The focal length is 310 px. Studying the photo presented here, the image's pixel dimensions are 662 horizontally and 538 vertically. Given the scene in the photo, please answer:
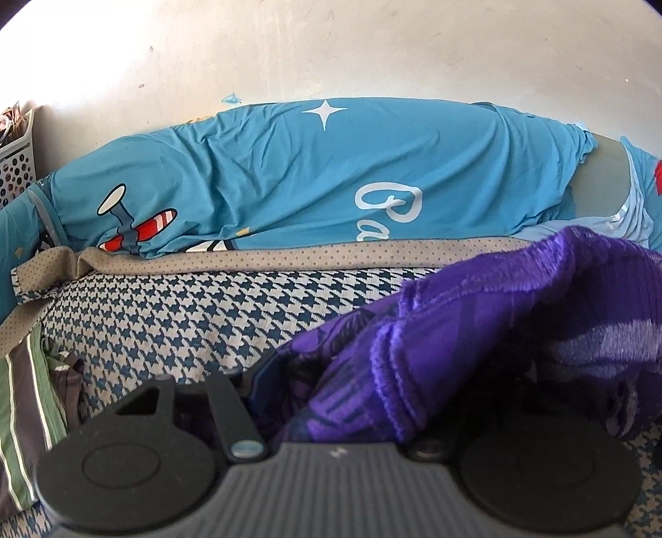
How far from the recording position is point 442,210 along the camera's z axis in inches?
13.12

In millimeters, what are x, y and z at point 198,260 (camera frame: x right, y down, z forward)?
(-169, -30, 346)

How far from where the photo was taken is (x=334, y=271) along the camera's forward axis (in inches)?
13.49

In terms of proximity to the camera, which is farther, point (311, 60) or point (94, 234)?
point (94, 234)

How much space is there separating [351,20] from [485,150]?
0.242 meters

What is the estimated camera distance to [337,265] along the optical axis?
33.9cm

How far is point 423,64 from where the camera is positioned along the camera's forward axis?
321 millimetres

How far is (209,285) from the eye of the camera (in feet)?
1.081

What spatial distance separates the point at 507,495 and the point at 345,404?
0.040 meters

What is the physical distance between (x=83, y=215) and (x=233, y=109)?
0.991 ft

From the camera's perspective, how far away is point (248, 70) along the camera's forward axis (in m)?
0.338

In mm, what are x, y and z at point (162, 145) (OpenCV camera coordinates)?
(-230, -182, 325)

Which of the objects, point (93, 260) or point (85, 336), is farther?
point (93, 260)

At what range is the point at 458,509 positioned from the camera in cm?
4.0

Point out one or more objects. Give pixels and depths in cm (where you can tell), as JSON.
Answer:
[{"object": "houndstooth mattress cover", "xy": [173, 326], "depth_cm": 28.2}, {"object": "blue sheet roll", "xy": [331, 174], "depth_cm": 32.9}, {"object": "purple garment", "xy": [517, 331]}, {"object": "striped cloth", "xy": [25, 414]}]

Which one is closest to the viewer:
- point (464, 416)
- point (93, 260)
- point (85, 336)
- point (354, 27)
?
point (464, 416)

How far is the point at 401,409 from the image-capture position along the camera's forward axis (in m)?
0.062

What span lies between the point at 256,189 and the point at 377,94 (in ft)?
0.676
